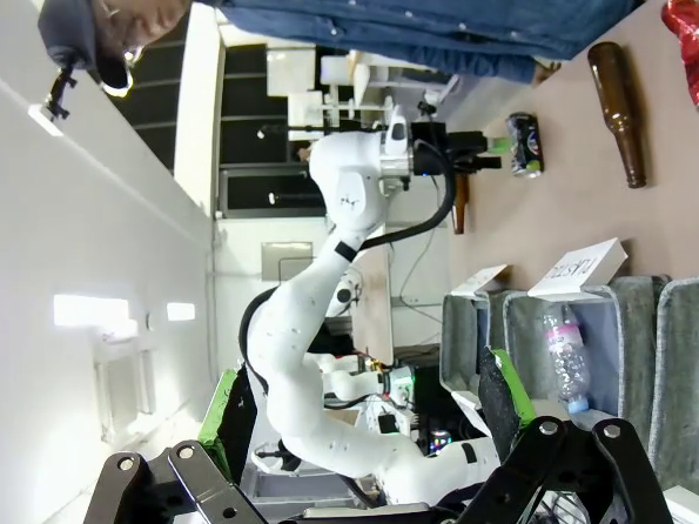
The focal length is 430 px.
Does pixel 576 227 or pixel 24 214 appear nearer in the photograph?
pixel 576 227

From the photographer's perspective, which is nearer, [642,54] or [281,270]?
[642,54]

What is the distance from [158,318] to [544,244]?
3.40 meters

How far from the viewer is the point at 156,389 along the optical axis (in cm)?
315.7

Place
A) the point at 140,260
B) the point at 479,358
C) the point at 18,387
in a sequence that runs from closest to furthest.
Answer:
the point at 479,358
the point at 18,387
the point at 140,260

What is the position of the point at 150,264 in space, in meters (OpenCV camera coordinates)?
(-1.680, 0.021, 3.385)

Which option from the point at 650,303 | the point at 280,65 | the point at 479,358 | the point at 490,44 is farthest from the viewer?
the point at 280,65

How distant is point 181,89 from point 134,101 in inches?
27.95

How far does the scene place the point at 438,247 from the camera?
9.307 ft

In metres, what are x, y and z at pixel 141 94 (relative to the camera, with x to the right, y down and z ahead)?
(-2.949, -2.389, 5.311)

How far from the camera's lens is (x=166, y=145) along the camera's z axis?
5237 millimetres

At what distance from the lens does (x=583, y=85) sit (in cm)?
54.8

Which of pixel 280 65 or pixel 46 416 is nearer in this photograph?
pixel 46 416

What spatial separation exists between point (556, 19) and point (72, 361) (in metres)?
2.50

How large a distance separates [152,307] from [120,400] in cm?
99.6

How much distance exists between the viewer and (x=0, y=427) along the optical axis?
4.113 ft

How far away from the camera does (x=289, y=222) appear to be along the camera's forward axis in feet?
18.34

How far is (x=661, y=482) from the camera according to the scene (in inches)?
12.07

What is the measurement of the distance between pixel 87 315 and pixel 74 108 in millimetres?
1235

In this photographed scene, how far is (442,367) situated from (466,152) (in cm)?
53.4

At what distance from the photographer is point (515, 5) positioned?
0.48 metres

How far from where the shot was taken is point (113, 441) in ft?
7.41

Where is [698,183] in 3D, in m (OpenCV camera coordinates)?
(0.387, -0.088, 0.360)
